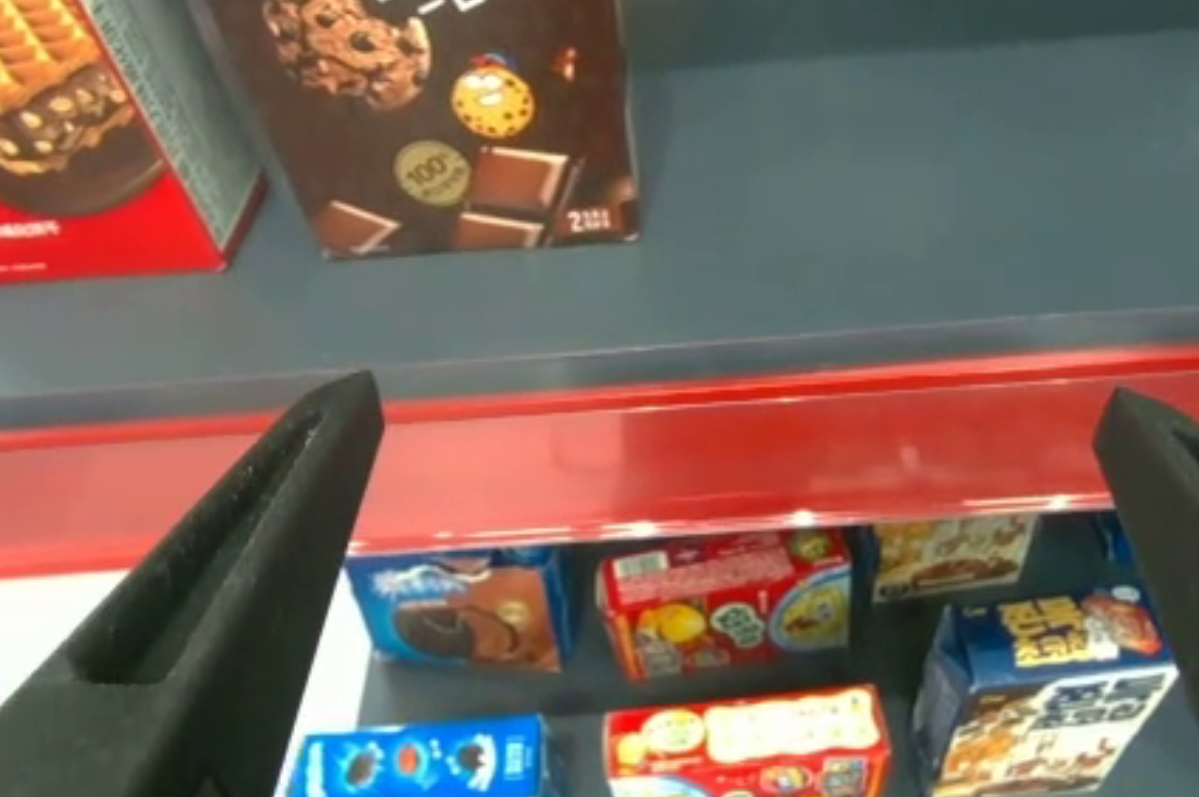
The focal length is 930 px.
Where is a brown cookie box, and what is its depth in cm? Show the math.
Location: (428, 60)
Edges: (255, 103), (622, 83)
Apparent size = √((622 - 255)² + (103 - 83)²) = 368 px
True size ≈ 8.5 cm
Distance from the camera = focal length · true size / apparent size = 930 · 8.5 / 368 = 21.5 cm
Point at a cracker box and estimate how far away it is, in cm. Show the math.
Location: (750, 761)
Edges: (610, 777), (888, 749)
Apparent size = √((888 - 610)² + (777 - 749)²) = 279 px
True size ≈ 13.9 cm
Distance from the camera = focal length · true size / apparent size = 930 · 13.9 / 279 = 46.3 cm
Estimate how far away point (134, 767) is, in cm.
6.9
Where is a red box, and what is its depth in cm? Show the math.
Location: (716, 600)
Edges: (606, 618), (849, 579)
Apparent size = √((849 - 606)² + (618 - 579)²) = 246 px
True size ≈ 14.1 cm
Distance from the camera = focal length · true size / apparent size = 930 · 14.1 / 246 = 53.3 cm
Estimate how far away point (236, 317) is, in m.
0.23
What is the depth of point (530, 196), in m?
0.23
